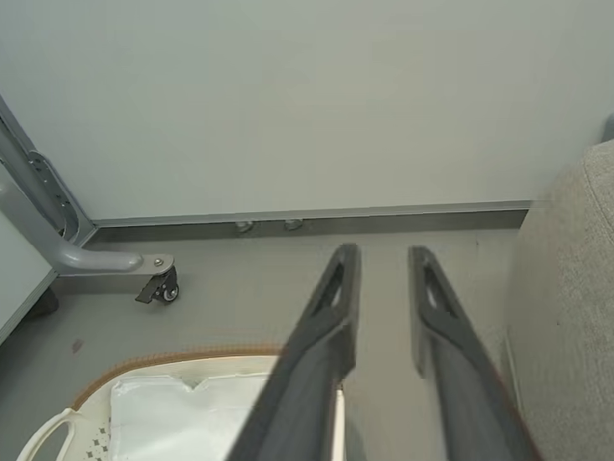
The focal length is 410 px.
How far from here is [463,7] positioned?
49.0cm

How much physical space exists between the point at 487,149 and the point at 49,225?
2.382ft

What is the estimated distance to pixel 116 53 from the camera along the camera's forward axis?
2.056 ft

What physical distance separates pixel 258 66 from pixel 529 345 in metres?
0.500

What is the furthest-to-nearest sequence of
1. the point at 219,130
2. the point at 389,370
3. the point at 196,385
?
the point at 219,130 > the point at 389,370 > the point at 196,385

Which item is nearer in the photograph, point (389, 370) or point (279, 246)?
point (389, 370)

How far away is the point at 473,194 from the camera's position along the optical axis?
66.7cm

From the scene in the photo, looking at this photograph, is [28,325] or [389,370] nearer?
[389,370]

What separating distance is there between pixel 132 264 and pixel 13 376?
25.2cm

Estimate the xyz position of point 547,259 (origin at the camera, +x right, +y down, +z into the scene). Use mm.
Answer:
(195, 24, 310)

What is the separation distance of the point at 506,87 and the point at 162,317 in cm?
66.1

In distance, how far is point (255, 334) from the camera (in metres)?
0.668

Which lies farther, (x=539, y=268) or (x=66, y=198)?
(x=66, y=198)

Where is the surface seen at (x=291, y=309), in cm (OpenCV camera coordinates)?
(-2.3, 13.0, 68.8)

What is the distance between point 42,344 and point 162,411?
1.285 feet

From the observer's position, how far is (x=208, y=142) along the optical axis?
0.700m

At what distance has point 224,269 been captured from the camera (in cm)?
80.1

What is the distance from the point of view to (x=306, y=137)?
2.159 ft

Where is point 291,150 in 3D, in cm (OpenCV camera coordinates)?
(-2.4, -13.1, 68.1)

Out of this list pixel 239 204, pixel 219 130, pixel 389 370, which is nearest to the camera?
pixel 389 370

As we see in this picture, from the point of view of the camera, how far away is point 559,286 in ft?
0.919

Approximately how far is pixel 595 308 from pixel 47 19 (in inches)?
29.48

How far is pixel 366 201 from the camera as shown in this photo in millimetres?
720
